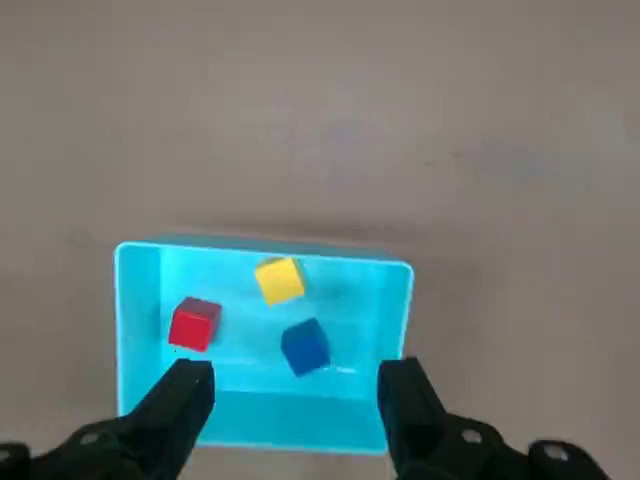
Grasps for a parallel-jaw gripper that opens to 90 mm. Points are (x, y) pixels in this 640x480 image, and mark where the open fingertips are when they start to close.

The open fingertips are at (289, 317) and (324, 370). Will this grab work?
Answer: Yes

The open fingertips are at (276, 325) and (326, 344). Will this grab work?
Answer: No

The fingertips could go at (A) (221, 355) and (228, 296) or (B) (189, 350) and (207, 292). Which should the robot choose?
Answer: B

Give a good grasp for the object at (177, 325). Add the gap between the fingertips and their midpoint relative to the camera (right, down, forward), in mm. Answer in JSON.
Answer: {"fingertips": [[169, 315], [224, 329]], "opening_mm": 73, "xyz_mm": [-166, 103, 508]}

